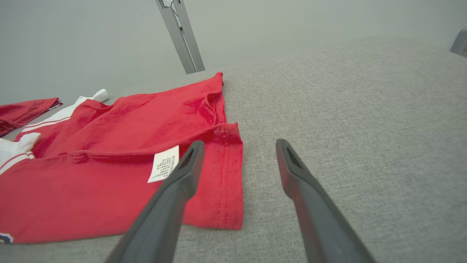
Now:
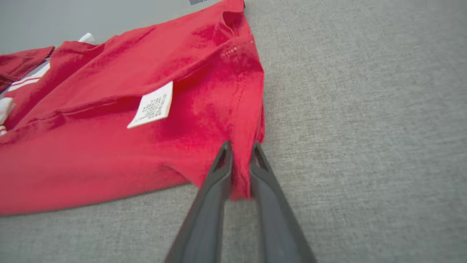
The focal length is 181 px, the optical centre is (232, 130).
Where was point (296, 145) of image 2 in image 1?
[248, 190]
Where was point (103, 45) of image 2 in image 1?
[113, 105]
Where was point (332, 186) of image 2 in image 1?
[269, 218]
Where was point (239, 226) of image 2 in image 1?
[206, 249]
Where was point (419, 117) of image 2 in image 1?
[326, 170]
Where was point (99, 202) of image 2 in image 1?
[99, 236]
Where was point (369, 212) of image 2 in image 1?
[291, 235]
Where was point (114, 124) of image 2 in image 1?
[116, 173]
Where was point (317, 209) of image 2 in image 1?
[259, 234]
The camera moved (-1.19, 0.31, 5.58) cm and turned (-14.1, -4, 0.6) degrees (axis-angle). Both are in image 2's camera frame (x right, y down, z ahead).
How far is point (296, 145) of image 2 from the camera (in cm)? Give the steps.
Match in image 1: (248, 190)
Lens distortion: small
Without the rotation = (248, 190) rotated by (14.1, 4, -0.6) degrees = (260, 143)
Disparity in x = 260 − 296 = -36 px
Pixels from centre = 260 − 232 = 28 px
Depth = (focal length × move right − pixels from centre × move ahead) / disparity = (181 × (-1.19) − 28 × 5.58) / (-36) = (-215.39 − 156.24) / (-36) = -371.63 / (-36) = 10.3 cm
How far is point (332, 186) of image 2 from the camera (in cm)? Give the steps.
Match in image 1: (269, 218)
Lens distortion: small
Without the rotation = (269, 218) rotated by (14.1, 4, -0.6) degrees = (279, 168)
Disparity in x = 279 − 332 = -53 px
Pixels from centre = 279 − 232 = 47 px
Depth = (focal length × move right − pixels from centre × move ahead) / disparity = (181 × (-1.19) − 47 × 5.58) / (-53) = (-215.39 − 262.26) / (-53) = -477.65 / (-53) = 9.0 cm
